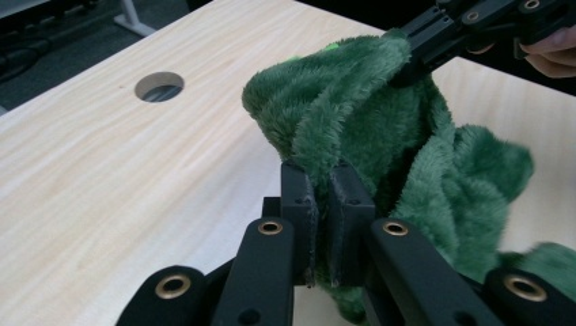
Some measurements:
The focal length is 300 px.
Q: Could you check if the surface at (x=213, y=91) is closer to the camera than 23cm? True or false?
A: false
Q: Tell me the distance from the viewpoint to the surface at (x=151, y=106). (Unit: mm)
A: 290
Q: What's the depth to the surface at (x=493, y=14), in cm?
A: 13.7
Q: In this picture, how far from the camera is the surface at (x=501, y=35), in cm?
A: 14.0
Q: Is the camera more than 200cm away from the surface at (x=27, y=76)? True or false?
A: false
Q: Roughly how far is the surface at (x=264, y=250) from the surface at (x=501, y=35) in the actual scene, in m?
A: 0.155
